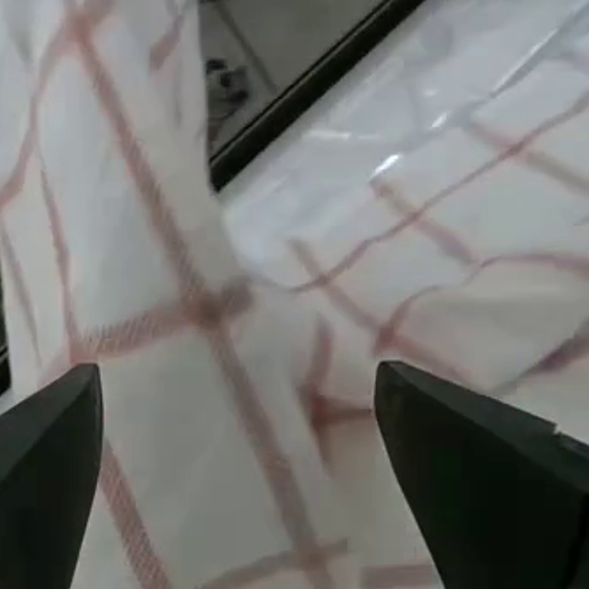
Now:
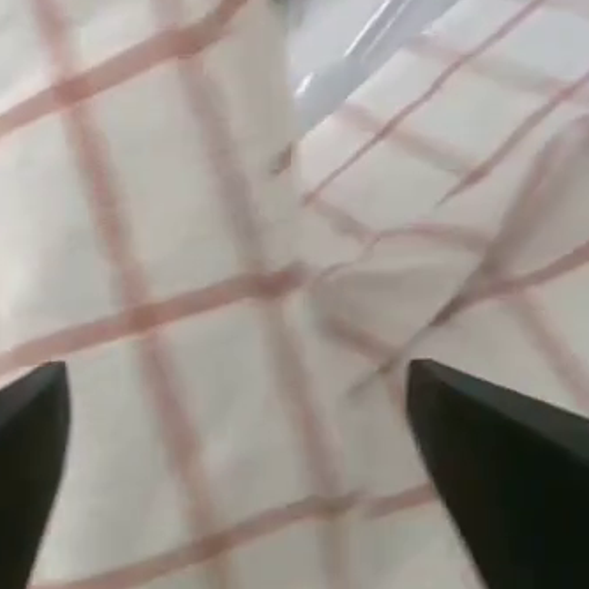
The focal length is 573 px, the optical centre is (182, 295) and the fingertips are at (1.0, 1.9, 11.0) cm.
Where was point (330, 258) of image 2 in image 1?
[430, 279]
